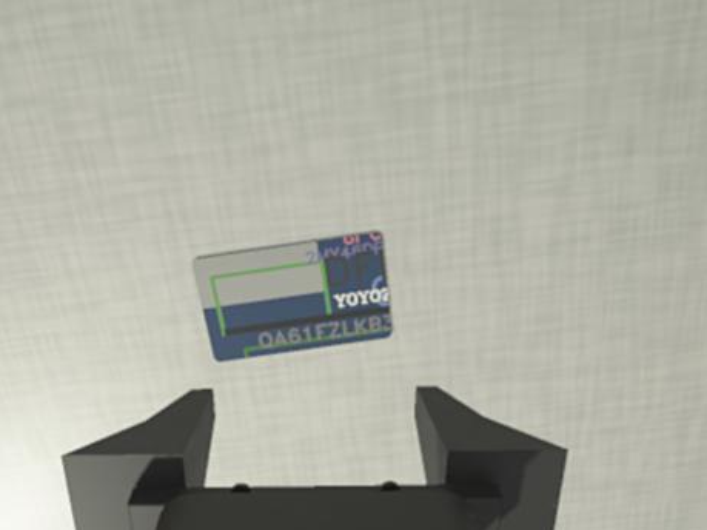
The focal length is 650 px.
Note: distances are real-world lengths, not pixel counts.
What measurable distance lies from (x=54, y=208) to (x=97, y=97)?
0.052 m

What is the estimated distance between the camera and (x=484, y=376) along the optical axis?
0.324 metres

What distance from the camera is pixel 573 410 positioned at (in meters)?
0.337

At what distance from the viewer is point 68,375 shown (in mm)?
303

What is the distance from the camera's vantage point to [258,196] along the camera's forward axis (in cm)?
27.8

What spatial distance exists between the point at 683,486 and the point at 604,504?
4.3 cm

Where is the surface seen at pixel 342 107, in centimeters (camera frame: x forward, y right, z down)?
(26.7, -0.5, -6.5)

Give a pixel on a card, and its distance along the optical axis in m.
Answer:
[294, 296], 0.297 m

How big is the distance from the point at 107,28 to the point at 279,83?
0.070 meters

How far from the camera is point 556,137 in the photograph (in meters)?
0.281

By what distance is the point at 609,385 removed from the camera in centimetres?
33.3

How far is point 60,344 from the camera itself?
0.972 ft

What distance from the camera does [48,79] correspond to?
0.826 ft

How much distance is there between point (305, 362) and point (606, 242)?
150mm

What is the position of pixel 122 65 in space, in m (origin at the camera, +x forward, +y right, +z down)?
(0.252, -0.092, -0.079)
